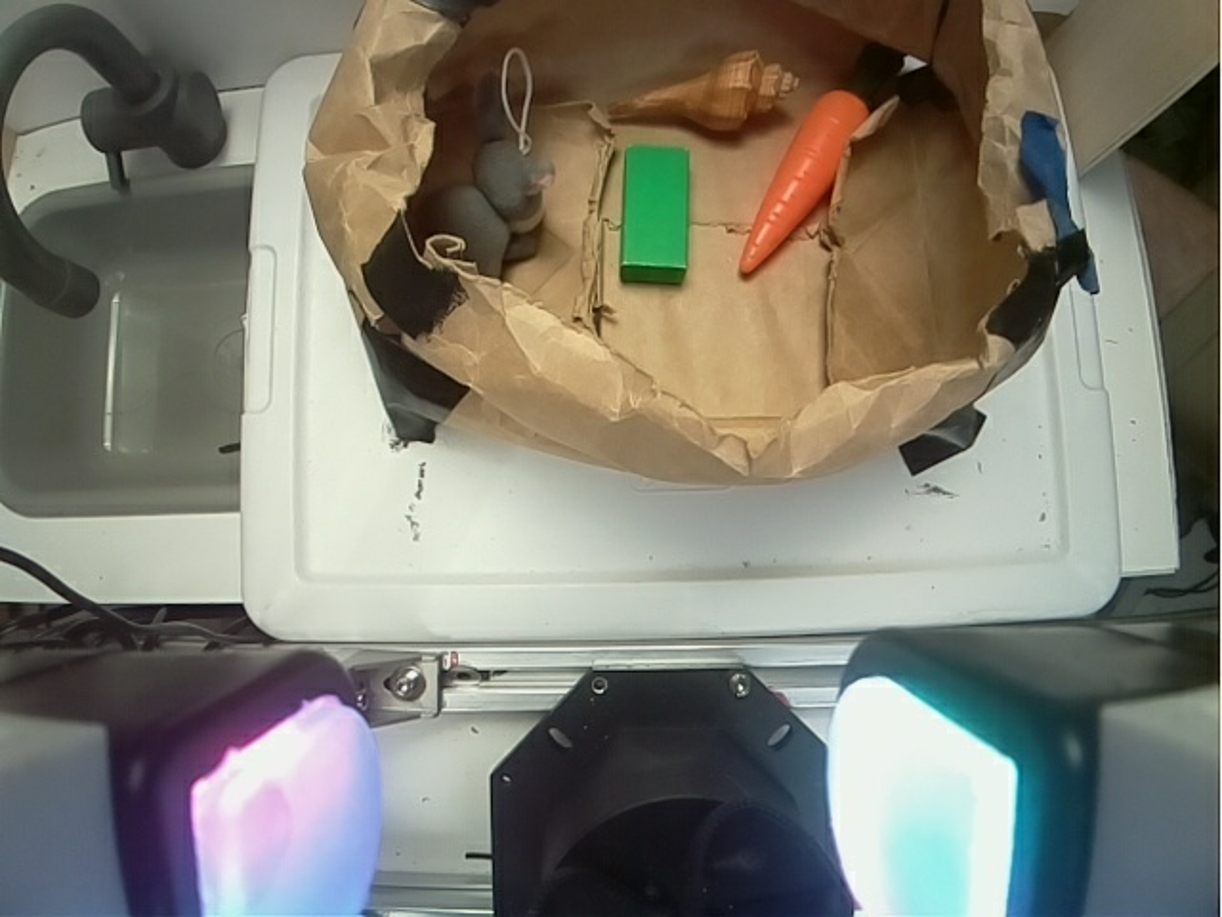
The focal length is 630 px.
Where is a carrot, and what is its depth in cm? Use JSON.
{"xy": [804, 176], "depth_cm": 27.5}
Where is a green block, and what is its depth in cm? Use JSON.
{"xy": [652, 239], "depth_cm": 27.9}
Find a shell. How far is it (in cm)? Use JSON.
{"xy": [739, 86], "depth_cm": 27.1}
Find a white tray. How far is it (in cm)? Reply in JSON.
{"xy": [461, 539], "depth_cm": 29.1}
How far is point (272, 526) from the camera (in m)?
0.294
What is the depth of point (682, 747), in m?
0.241
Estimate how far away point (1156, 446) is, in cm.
28.3
